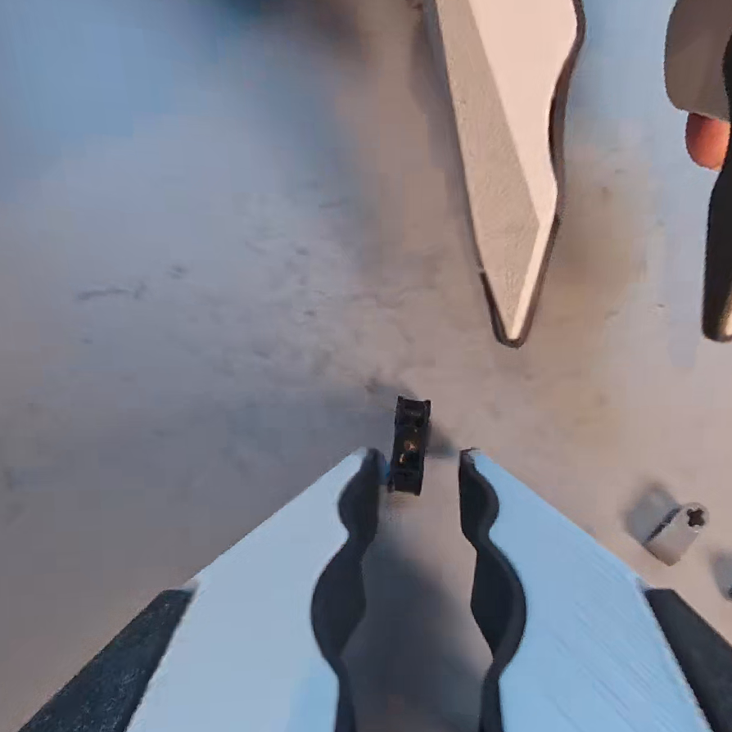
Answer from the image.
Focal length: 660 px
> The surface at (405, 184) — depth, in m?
0.190 meters.
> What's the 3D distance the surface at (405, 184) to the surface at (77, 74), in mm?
88 millimeters.
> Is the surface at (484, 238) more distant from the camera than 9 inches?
No.
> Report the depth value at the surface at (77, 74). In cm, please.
20.0 centimeters.
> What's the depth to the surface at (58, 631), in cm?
13.9 centimeters.
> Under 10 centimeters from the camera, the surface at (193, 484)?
No.
